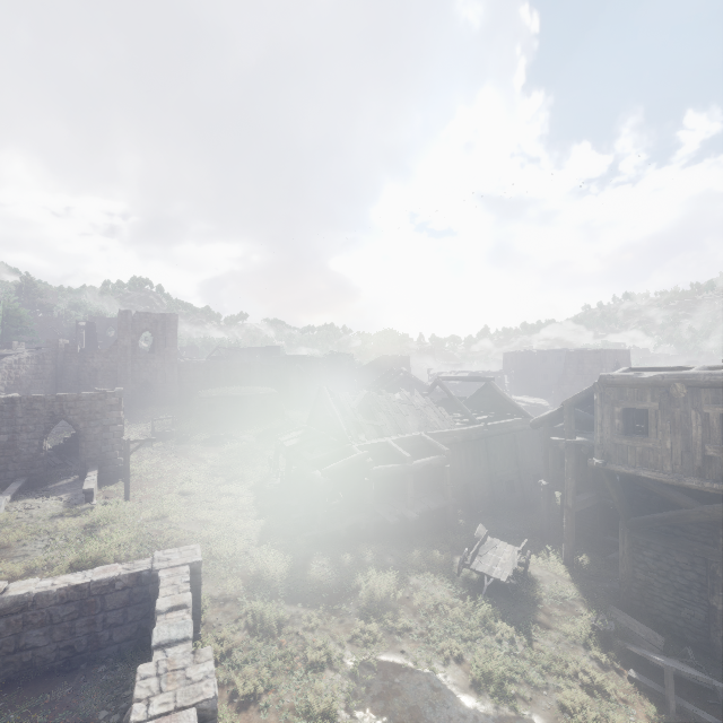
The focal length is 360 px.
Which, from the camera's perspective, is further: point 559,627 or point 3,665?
point 559,627

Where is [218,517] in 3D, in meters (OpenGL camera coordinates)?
(-6.92, -7.57, -17.50)

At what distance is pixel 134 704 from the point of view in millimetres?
6012

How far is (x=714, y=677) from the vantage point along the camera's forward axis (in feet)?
34.9

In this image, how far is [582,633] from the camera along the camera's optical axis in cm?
1192

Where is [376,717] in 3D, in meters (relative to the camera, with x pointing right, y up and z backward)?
(0.37, -8.56, -8.68)

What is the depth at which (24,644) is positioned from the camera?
9.07m

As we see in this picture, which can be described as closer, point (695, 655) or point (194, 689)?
point (194, 689)

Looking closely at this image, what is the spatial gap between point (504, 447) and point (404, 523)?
29.5ft

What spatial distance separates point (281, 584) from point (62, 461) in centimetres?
2173

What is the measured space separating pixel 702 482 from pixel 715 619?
5134 millimetres

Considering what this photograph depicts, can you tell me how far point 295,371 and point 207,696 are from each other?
45781mm

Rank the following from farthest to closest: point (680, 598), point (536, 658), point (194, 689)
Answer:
point (680, 598), point (536, 658), point (194, 689)

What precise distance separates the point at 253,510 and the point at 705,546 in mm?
19271

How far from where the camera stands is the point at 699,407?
10391mm

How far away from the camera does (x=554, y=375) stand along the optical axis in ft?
186

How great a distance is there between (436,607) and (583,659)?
4455mm

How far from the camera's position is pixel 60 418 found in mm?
21422

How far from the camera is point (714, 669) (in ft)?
35.9

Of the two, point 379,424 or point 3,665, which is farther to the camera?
point 379,424

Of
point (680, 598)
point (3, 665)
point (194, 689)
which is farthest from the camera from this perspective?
point (680, 598)

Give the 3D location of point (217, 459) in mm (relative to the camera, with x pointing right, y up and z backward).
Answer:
(-11561, -7843, -29016)

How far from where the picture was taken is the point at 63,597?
945 centimetres
